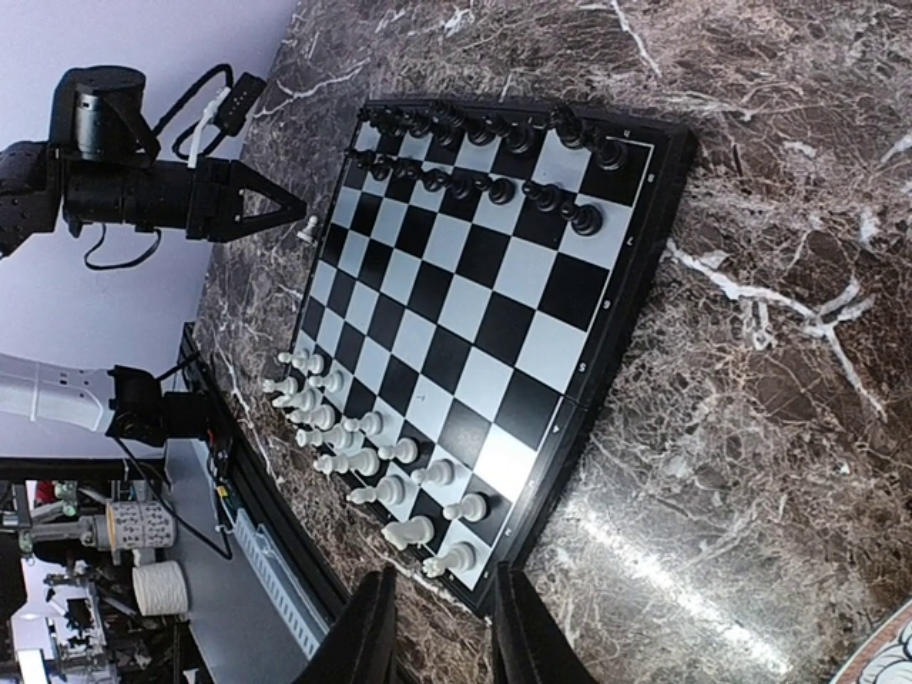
(1) The white pawn at (473, 506): still ahead of the fingertips after they advance 30 centimeters in the direction they face?
Solution: No
(2) The toppled pawn at (388, 492): still ahead of the fingertips after they advance 10 centimeters in the direction they face?
Solution: Yes
(3) The small white chessman at (458, 559): still ahead of the fingertips after they advance 23 centimeters in the direction they face?
Solution: No
(4) The board at (473, 321): still ahead of the fingertips after they advance 10 centimeters in the direction they face?
Solution: Yes
(5) Do we move right or left to line up with the toppled pawn at (388, 492)?
Solution: Left
(6) How far must the arm move sideways so the gripper is aligned with the white pawn at (473, 506)?
Solution: Right: 1.6 centimeters
